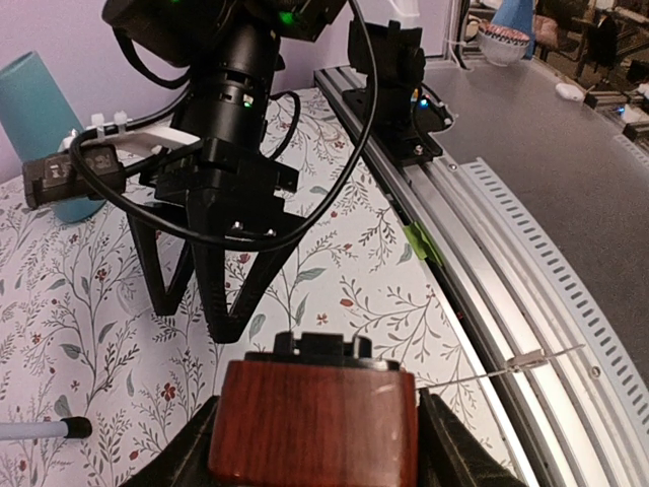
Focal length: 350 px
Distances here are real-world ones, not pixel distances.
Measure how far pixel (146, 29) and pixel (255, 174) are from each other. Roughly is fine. 10 cm or so.
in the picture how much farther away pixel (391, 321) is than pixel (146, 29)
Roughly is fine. 14 cm behind.
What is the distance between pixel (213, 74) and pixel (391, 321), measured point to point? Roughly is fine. Approximately 23 cm.
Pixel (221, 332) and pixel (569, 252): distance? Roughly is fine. It comes to 35 cm.
